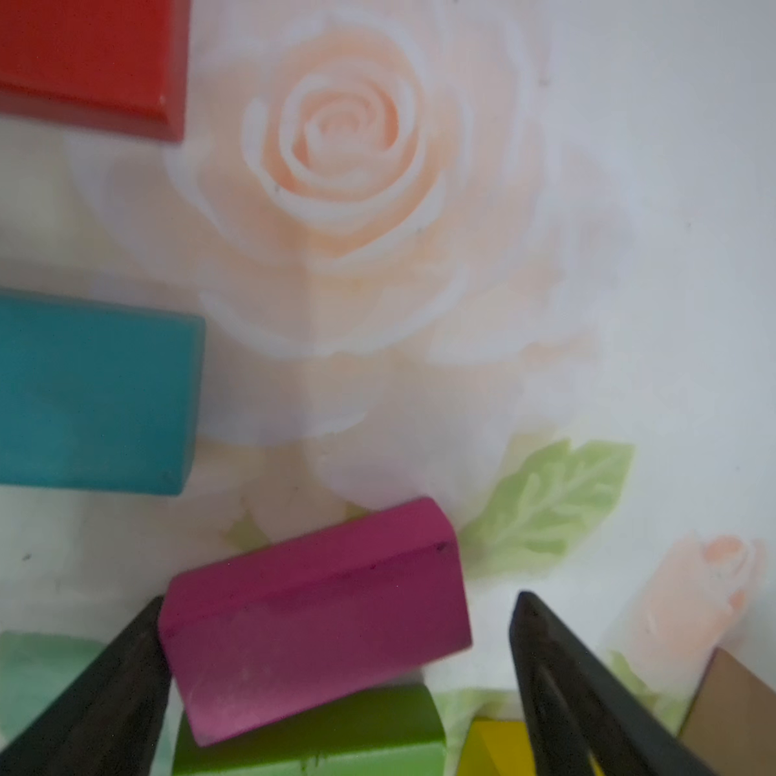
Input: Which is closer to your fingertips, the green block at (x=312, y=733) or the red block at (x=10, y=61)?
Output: The green block.
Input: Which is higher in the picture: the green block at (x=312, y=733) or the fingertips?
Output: The fingertips.
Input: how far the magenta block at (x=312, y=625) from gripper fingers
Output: 0.010 m.
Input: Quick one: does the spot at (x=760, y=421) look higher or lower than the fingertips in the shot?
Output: Higher.
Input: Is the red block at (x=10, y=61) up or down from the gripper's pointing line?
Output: Up.
